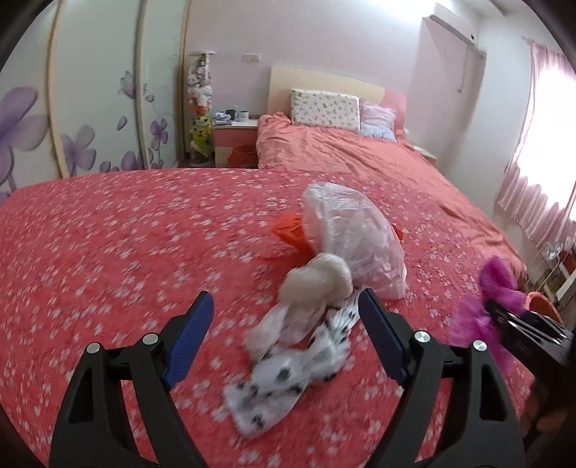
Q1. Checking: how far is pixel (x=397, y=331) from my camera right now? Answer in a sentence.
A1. Relative to the camera, pixel (x=397, y=331) sits at a depth of 7.5 cm.

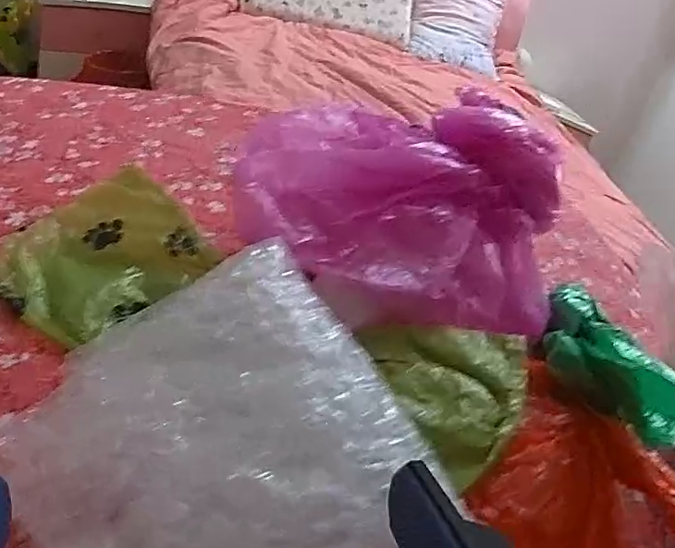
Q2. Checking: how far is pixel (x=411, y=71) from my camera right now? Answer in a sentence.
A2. Relative to the camera, pixel (x=411, y=71) sits at a depth of 183.1 cm.

